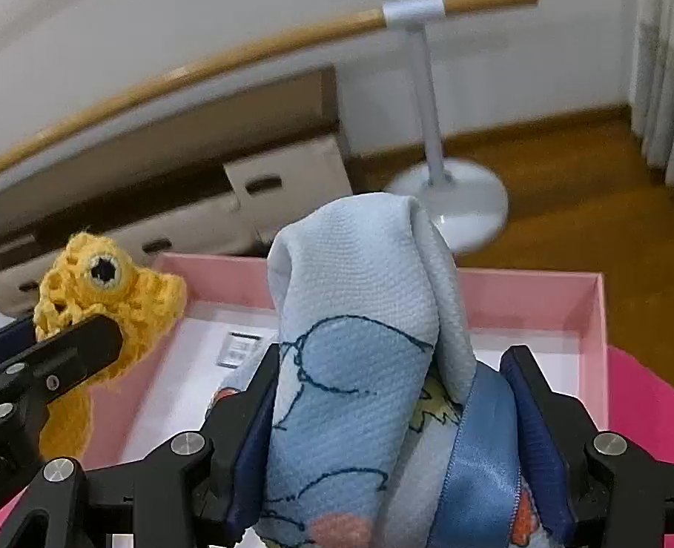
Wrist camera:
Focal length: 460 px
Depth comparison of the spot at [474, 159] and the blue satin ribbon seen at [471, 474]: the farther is the spot at [474, 159].
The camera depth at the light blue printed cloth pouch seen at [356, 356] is 0.08 m.
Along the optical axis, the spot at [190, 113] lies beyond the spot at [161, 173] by 0.17 m.
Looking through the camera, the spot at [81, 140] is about 1.30 m away.
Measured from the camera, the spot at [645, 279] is 0.96 m away.
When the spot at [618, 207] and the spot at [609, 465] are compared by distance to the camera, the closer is the spot at [609, 465].
